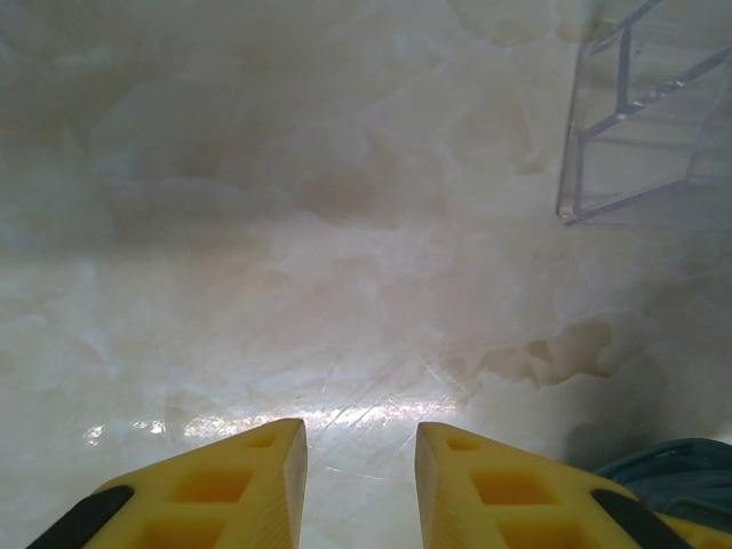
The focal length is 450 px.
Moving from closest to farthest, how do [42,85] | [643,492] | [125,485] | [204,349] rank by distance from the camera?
[125,485], [42,85], [204,349], [643,492]

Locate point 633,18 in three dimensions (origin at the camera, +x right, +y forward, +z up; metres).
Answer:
(0.094, 0.153, 0.089)

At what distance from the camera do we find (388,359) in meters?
0.160

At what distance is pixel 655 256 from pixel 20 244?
0.221 m

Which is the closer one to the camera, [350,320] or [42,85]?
[42,85]

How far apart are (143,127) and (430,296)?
4.08 inches

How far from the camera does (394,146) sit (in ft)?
0.468

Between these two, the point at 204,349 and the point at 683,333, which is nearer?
the point at 204,349

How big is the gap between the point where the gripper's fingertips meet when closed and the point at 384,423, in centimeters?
7.5

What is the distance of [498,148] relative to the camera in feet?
0.497

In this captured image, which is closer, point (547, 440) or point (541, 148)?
point (541, 148)

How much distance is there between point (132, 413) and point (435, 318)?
4.12 inches

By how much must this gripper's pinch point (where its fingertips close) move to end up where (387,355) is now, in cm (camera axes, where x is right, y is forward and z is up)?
(0.9, 6.6, 0.7)

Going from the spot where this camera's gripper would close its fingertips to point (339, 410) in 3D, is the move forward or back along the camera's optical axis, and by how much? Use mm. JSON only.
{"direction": "forward", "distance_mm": 66}

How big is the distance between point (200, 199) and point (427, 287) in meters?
0.079

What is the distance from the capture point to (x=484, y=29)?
141 millimetres

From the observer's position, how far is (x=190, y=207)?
131 mm

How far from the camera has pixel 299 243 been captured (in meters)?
0.142

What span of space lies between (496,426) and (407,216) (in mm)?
94

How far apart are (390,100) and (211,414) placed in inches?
4.58

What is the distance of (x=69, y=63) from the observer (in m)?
0.116

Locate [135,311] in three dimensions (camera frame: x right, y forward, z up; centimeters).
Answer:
(-6.7, 13.4, -1.0)

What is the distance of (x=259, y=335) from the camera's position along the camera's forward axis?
0.478ft

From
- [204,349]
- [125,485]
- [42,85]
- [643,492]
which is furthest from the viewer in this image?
[643,492]

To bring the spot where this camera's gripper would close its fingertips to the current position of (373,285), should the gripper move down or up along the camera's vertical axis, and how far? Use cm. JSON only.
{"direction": "up", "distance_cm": 3.2}

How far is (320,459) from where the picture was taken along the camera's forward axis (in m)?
0.163

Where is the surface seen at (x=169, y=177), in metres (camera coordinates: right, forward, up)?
(-0.054, 0.128, 0.029)
